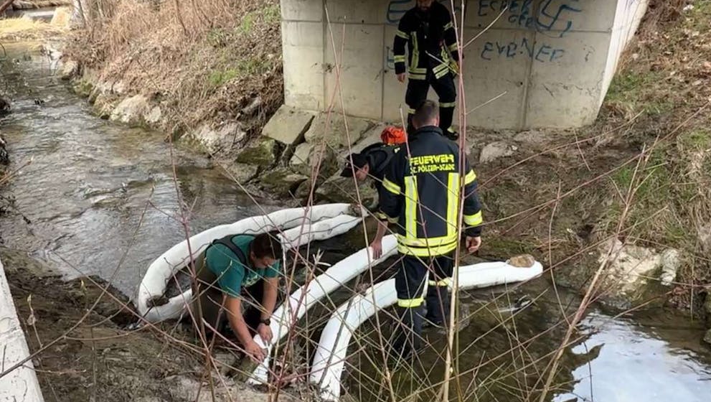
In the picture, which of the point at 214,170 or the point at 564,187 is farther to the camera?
the point at 214,170

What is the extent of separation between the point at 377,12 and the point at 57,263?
5.33 m

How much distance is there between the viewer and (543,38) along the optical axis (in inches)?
254

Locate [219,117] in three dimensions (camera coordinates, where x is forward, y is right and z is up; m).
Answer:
(9.57, -2.57, 1.56)

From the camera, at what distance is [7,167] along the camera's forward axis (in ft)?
25.0

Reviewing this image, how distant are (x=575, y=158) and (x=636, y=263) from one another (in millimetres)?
1587

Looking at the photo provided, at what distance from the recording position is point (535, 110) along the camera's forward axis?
266 inches

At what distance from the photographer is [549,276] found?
527 centimetres

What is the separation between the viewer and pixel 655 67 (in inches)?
274

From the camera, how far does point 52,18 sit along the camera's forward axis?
25610 millimetres

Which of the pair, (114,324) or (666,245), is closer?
(114,324)

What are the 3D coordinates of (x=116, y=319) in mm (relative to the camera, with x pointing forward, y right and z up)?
(4068, -1967, -968)

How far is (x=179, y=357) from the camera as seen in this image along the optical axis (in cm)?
325

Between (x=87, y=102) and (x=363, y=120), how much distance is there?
8666mm

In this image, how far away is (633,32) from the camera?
293 inches

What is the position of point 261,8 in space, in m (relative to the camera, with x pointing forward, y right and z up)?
(11.12, -2.06, 4.11)

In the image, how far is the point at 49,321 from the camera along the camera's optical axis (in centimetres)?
346

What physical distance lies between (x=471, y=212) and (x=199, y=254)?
2.37m

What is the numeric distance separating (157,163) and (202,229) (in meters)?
2.84

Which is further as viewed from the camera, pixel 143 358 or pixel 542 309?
pixel 542 309

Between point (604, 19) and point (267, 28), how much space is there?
21.7 feet

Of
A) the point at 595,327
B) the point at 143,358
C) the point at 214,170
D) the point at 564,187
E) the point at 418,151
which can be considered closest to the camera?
the point at 143,358

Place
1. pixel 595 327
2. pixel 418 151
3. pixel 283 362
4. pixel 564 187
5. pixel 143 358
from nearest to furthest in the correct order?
pixel 283 362 < pixel 143 358 < pixel 418 151 < pixel 595 327 < pixel 564 187
